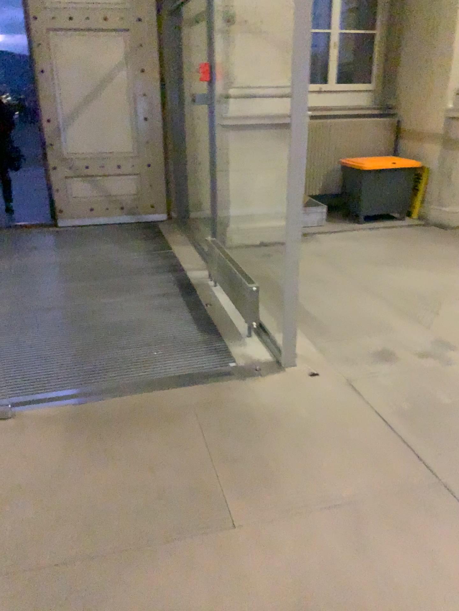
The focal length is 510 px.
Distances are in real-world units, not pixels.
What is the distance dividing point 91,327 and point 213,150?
1838mm

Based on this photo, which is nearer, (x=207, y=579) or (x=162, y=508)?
(x=207, y=579)

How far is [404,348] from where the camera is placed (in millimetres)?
3232

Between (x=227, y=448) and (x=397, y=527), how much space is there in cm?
79

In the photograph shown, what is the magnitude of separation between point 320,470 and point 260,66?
3966mm

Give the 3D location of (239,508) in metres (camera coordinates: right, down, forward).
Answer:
(0.04, 0.82, 2.00)

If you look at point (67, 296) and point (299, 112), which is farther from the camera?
point (299, 112)

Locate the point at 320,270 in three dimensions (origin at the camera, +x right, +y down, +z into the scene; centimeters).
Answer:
(84, -27, 465)

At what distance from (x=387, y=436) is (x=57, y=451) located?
1531mm

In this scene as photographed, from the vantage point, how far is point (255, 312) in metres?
3.49

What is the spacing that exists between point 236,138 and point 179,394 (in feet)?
10.0

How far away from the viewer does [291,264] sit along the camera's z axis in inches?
134

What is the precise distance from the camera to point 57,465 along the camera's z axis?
7.32ft

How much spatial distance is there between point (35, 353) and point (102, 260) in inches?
72.8

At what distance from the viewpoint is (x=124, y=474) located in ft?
7.13

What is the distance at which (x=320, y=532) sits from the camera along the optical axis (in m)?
1.88

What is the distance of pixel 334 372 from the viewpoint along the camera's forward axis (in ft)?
9.75

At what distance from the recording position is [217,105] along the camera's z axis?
426 cm

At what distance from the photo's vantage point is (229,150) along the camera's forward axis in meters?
4.99

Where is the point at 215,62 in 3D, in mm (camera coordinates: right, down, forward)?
(-107, -1898, 4082)

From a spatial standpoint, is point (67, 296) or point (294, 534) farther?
point (67, 296)

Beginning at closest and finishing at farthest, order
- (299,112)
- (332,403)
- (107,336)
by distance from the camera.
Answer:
1. (332,403)
2. (107,336)
3. (299,112)

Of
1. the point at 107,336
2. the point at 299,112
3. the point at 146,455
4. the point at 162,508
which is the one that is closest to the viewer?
the point at 162,508
